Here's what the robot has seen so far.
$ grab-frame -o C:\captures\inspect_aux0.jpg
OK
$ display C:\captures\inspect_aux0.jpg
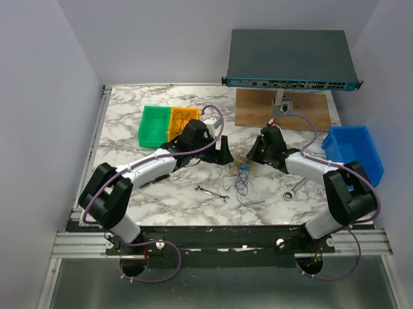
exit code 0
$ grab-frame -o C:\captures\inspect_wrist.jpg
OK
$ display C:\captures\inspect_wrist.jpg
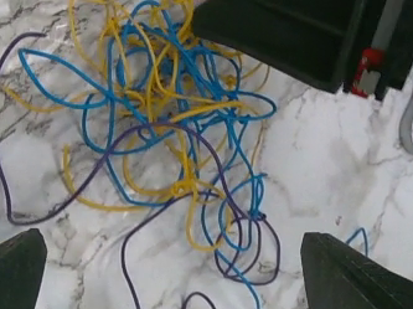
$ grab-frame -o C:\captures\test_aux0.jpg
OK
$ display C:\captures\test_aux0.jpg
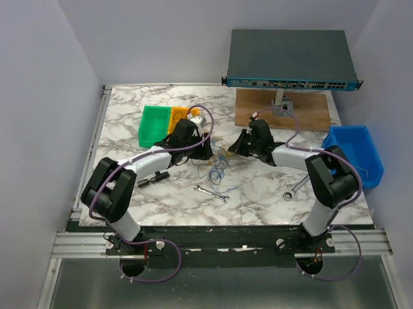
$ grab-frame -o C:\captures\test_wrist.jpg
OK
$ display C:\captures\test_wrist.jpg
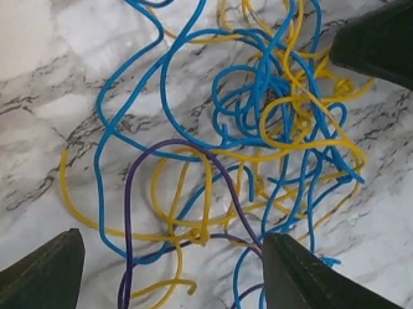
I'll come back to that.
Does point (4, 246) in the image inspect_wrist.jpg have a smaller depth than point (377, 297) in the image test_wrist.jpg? No
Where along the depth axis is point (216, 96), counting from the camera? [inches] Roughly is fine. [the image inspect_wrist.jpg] About 11 in
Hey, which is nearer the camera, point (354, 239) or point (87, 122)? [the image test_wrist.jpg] Point (87, 122)
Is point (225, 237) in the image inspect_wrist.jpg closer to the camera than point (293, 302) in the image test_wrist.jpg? No
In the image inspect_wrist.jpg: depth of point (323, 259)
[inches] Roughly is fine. About 5 in
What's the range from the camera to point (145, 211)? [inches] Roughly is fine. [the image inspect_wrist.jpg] About 10 in
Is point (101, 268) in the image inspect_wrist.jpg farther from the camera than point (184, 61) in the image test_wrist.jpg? Yes
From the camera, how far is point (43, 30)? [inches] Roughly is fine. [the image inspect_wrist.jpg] About 9 in
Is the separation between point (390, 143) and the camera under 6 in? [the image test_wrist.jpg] No
